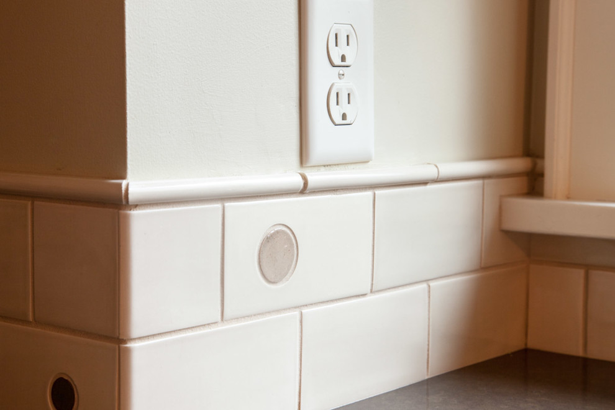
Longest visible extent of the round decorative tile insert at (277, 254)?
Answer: 3.9 cm
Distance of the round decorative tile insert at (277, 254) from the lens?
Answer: 79.8 cm
